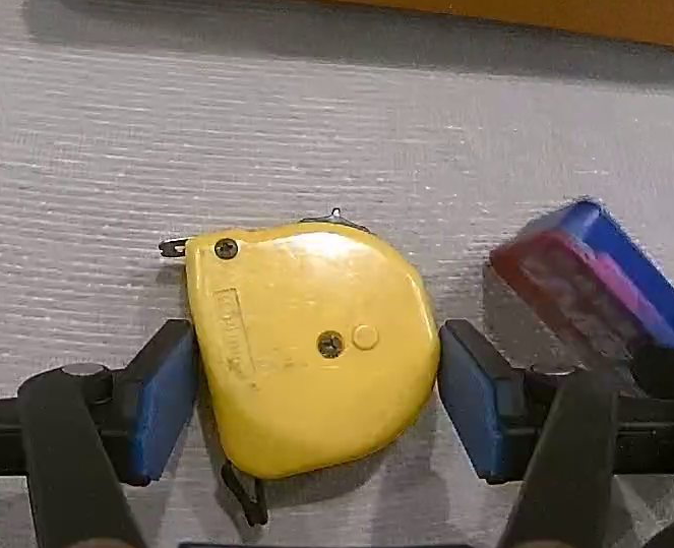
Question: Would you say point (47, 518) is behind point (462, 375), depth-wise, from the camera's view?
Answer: no

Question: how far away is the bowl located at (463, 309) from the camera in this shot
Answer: not in this picture

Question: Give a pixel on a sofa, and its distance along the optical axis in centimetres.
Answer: not in view

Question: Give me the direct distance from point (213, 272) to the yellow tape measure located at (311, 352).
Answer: 2cm

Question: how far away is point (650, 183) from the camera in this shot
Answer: 22cm

